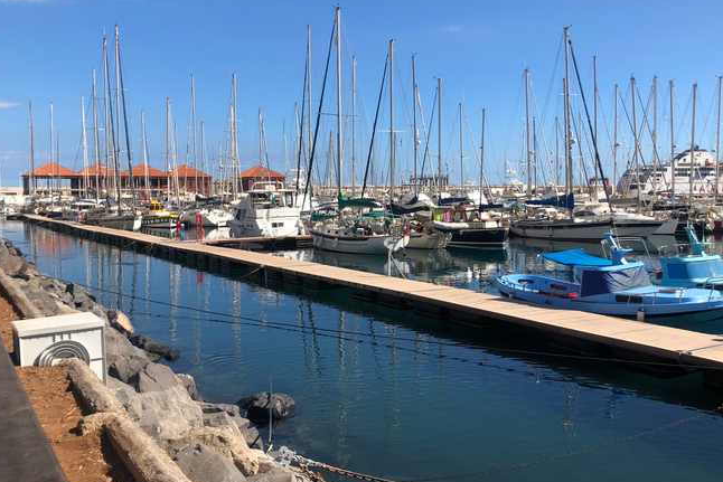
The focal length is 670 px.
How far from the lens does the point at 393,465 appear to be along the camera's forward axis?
10.6 m

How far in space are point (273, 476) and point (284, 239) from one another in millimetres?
40516

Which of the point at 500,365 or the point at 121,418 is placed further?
the point at 500,365

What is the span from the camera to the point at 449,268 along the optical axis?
121 ft

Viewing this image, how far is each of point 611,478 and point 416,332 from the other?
34.1 feet

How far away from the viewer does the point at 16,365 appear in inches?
369

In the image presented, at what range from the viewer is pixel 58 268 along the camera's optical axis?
3740cm

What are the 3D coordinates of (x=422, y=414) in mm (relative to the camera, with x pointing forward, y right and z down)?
(12967, 1190, 3380)

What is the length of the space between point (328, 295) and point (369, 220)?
1727 centimetres

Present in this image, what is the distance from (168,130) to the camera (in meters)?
80.2

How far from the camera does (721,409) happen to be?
1265 centimetres

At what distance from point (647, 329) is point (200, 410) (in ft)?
36.4

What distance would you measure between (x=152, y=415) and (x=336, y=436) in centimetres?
401

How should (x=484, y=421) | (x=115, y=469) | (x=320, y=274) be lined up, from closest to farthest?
(x=115, y=469) → (x=484, y=421) → (x=320, y=274)

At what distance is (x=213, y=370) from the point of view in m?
16.3

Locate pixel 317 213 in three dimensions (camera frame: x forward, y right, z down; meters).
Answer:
(53.47, -3.49, -2.21)

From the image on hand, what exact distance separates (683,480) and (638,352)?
5.59 metres

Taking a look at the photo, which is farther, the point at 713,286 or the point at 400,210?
the point at 400,210

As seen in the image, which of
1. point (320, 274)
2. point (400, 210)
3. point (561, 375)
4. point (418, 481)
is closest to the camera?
point (418, 481)

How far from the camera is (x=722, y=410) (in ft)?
41.3

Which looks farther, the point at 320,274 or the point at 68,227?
the point at 68,227

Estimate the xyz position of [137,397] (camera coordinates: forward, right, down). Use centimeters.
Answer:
(942, -312, 219)

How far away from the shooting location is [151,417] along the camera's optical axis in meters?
8.50
